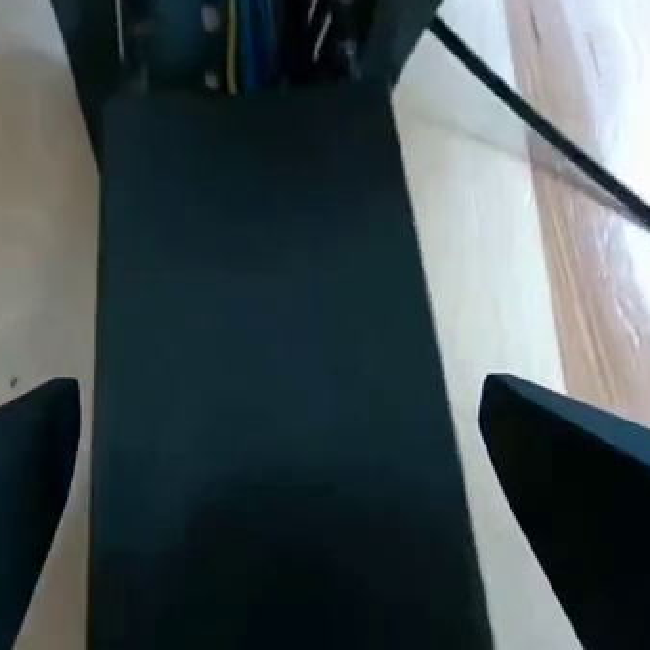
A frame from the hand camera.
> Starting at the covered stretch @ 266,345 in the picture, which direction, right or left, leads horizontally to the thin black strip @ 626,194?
right
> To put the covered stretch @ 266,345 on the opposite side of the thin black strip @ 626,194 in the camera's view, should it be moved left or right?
right
